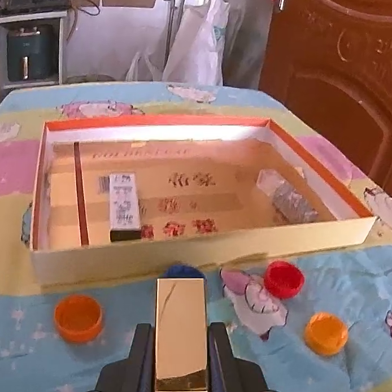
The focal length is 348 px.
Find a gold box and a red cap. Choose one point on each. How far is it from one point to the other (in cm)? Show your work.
Gold box: at (180, 347), depth ≈ 11.1 cm
Red cap: at (285, 279), depth ≈ 25.8 cm
Difference across the image ≈ 8.0 cm
Depth difference = 25.8 - 11.1 = 14.7 cm
Distance = sqrt(difference across the image^2 + depth difference^2) = sqrt(8.0^2 + 14.7^2) = 16.7 cm
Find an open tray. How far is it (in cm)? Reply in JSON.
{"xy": [203, 254], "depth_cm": 25.4}
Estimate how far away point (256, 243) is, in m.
0.264
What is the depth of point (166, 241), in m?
0.236
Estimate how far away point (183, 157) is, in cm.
38.7
